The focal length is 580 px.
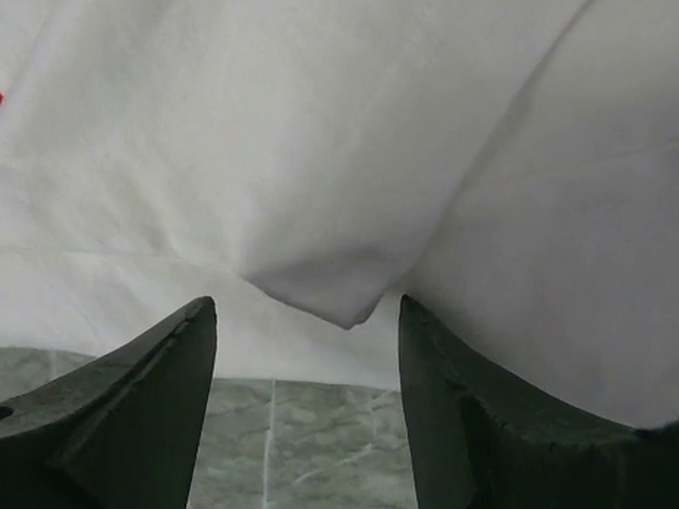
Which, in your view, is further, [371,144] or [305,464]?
[305,464]

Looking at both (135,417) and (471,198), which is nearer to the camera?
(135,417)

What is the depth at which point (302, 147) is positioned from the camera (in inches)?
5.95

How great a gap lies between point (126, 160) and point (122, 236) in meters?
0.03

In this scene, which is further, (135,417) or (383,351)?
(383,351)

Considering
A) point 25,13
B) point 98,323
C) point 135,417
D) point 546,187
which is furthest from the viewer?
point 98,323

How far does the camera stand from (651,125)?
0.416 feet

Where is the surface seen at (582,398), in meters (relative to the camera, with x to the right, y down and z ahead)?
(0.069, 0.041, 0.166)

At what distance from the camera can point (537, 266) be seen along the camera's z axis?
0.494 ft

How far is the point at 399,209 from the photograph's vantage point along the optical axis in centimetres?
15.1

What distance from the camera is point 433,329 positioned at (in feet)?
0.39

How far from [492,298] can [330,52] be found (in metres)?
0.08

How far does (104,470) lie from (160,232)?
0.11m

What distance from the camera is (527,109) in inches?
5.27

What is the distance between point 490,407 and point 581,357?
9.3 cm

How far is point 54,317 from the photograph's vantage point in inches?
8.17

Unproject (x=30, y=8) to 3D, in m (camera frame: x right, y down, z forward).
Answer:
(-0.092, -0.073, 0.166)

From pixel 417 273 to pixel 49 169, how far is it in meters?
0.11

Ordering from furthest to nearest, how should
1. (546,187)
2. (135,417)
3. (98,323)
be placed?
(98,323) → (546,187) → (135,417)

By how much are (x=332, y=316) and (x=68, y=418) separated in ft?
0.31

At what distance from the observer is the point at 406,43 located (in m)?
0.14

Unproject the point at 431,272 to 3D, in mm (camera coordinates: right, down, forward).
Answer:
(25, 5, 160)

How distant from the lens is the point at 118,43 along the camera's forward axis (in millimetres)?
149
